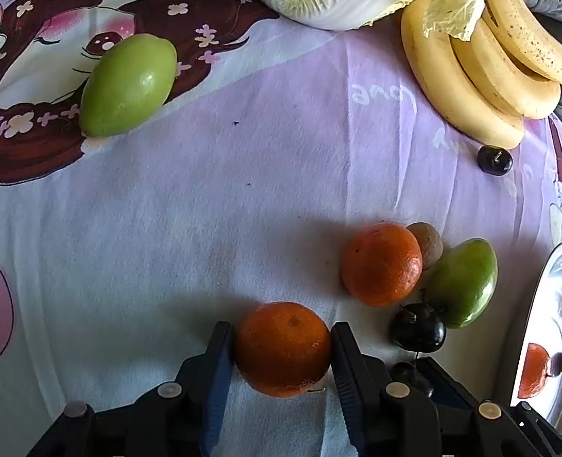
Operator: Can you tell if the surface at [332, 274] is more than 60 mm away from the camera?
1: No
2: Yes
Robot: 2
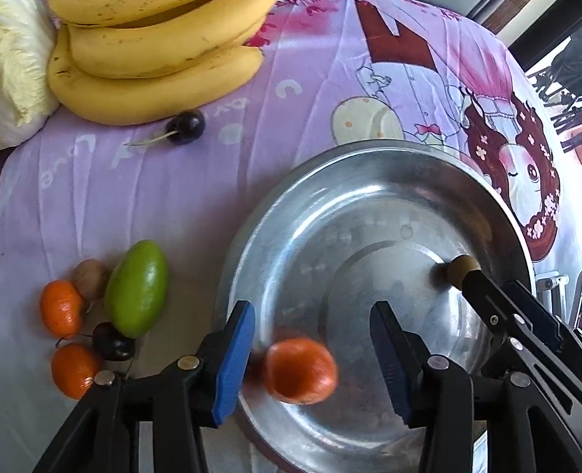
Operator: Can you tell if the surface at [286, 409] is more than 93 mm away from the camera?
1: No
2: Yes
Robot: 2
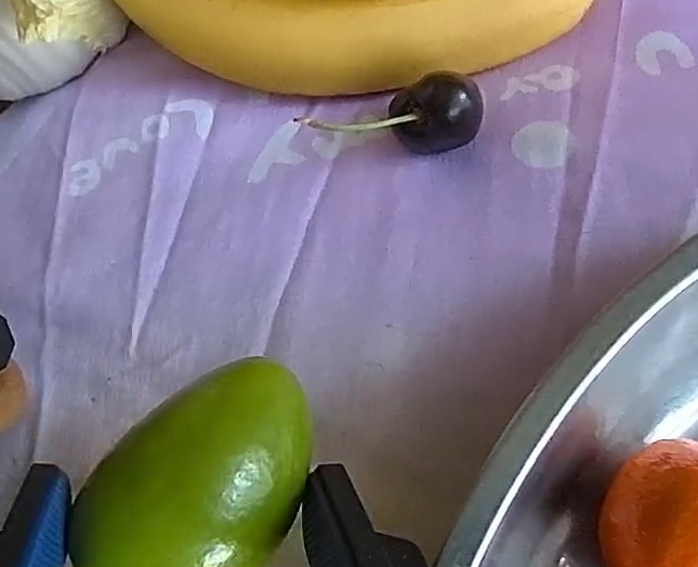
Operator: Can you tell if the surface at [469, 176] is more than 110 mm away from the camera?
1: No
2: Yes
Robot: 2
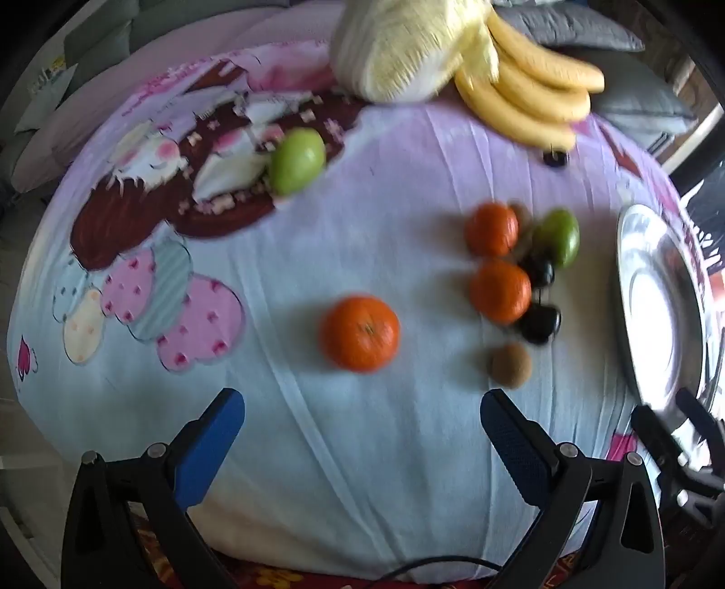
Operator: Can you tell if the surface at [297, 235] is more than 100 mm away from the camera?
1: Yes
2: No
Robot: 1
